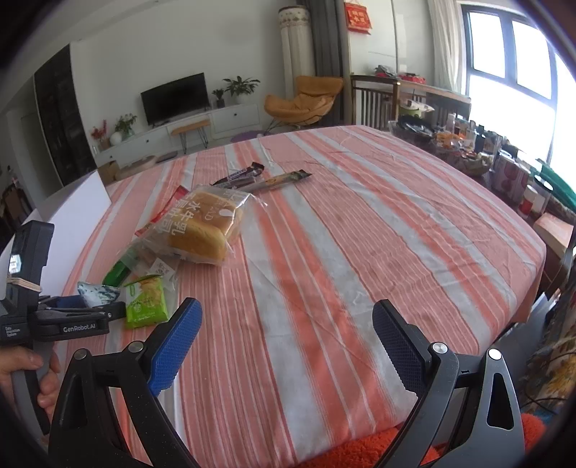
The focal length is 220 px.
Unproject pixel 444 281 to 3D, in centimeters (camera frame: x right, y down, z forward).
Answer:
(17.8, 4.9, 19.9)

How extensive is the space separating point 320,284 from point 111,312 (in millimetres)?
229

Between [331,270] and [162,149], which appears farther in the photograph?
[162,149]

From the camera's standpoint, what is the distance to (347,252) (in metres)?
0.25

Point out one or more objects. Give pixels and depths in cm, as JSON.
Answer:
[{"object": "striped tablecloth", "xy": [324, 252], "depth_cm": 25.5}]

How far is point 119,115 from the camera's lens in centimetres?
200.6

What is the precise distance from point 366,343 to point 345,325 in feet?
0.09

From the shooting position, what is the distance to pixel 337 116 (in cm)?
232.9

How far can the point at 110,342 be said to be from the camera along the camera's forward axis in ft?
0.56

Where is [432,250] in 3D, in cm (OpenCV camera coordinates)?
(18.7, 1.5, 23.6)

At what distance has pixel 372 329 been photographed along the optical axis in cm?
17.5

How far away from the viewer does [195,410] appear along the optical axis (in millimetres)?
130

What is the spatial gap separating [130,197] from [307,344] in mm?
519

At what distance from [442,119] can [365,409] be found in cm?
320.8

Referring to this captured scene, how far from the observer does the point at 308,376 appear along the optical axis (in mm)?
152

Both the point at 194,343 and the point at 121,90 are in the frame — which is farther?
the point at 121,90

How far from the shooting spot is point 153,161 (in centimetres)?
222.0

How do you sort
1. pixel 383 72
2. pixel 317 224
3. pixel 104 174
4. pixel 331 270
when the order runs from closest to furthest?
pixel 331 270 < pixel 317 224 < pixel 383 72 < pixel 104 174
